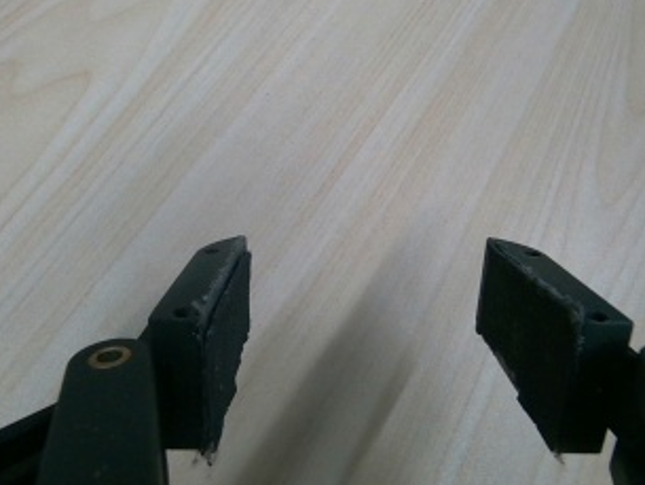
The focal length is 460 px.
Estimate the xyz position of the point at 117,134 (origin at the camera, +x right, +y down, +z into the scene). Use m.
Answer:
(-0.065, -0.034, 0.145)

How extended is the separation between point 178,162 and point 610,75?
162mm

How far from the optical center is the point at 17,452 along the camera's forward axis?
0.06 meters

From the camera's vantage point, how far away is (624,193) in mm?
156

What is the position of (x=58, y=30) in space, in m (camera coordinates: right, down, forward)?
(-0.089, -0.072, 0.155)

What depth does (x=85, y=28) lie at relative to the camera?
15.6 centimetres

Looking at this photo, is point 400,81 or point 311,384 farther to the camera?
point 400,81

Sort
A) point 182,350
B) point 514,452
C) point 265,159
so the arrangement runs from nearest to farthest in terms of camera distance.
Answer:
point 182,350 → point 514,452 → point 265,159

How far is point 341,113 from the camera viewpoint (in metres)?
0.16

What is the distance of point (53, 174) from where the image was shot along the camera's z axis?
13.8 cm

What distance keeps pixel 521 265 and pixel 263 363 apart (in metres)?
0.07

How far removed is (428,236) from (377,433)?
0.06 metres

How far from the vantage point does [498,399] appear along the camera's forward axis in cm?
12.9

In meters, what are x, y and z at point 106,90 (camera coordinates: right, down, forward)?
(-0.070, -0.050, 0.150)

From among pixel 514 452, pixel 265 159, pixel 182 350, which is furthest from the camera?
pixel 265 159

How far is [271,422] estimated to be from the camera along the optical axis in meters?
0.12

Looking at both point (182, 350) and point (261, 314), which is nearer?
point (182, 350)

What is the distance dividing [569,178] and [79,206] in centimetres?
15.8

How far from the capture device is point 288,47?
0.16 m

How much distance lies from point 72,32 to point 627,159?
0.647ft

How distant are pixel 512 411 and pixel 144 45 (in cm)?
16.5

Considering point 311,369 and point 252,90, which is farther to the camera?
point 252,90

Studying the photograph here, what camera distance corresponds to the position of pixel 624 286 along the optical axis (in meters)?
0.14
